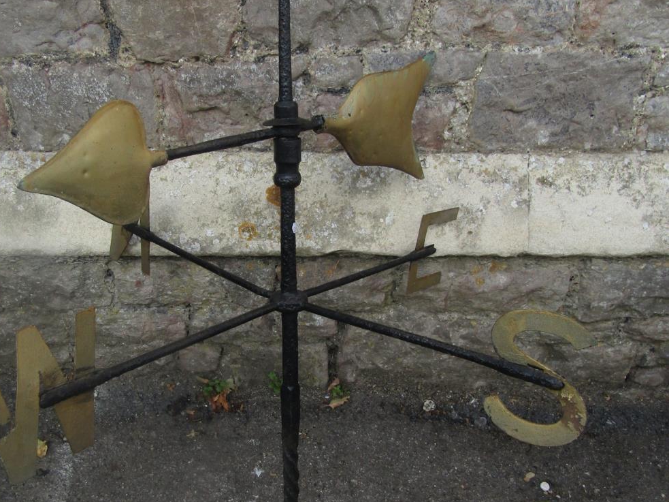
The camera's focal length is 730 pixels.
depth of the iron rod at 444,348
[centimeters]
Roughly 103.5 cm.
